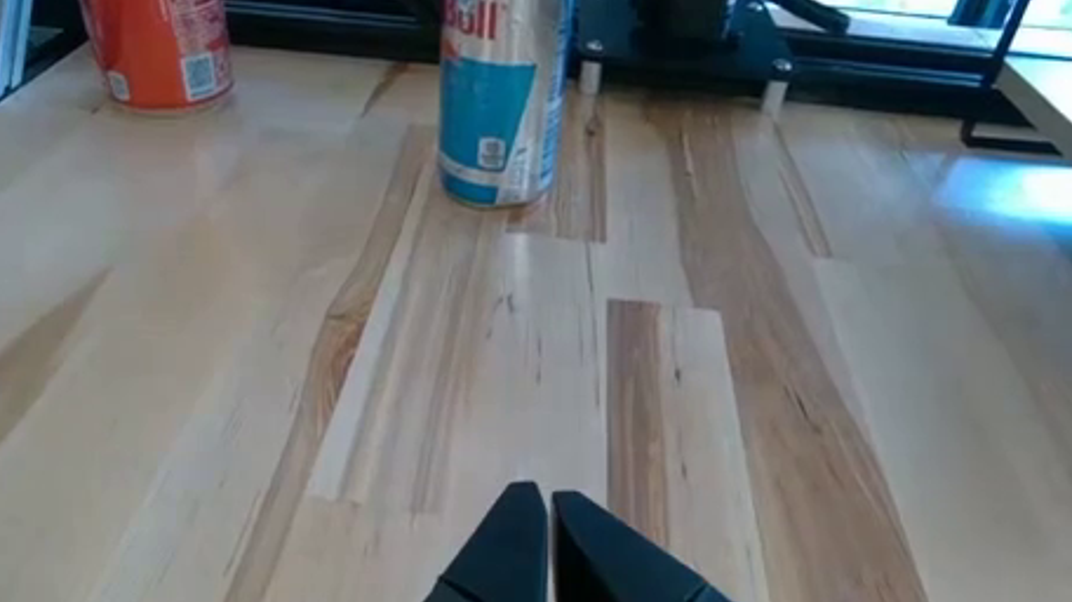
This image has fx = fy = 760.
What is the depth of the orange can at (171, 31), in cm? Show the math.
True size ≈ 6.2 cm
Edges: (92, 40), (223, 26)
Apparent size = √((223 − 92)² + (40 − 26)²) = 132 px
Distance from the camera = focal length × true size ÷ apparent size = 760 × 6.2 ÷ 132 = 35.7 cm
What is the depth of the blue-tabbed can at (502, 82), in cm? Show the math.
True size ≈ 4.9 cm
Edges: (442, 79), (562, 86)
Apparent size = √((562 − 442)² + (86 − 79)²) = 120 px
Distance from the camera = focal length × true size ÷ apparent size = 760 × 4.9 ÷ 120 = 31.0 cm
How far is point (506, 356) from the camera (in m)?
0.270
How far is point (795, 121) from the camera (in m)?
0.435
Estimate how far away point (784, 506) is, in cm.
22.8
